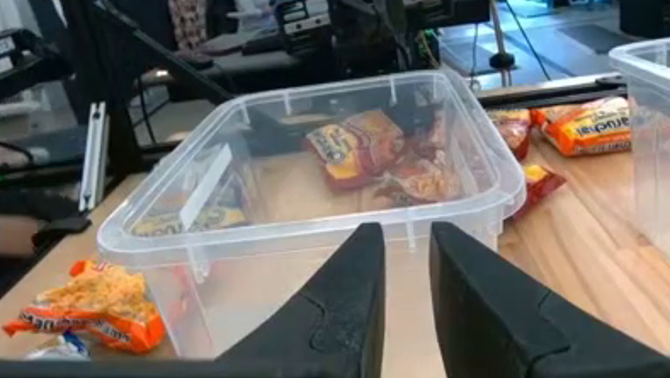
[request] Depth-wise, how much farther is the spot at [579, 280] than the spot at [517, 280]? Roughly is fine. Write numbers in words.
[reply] Thirty-three centimetres
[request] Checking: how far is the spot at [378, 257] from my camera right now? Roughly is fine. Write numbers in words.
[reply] Nine centimetres
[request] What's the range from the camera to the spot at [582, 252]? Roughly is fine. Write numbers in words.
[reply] Forty-four centimetres
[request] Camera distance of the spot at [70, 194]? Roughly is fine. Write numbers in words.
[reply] Seventy-six centimetres
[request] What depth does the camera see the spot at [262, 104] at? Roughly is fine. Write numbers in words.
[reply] Forty-four centimetres
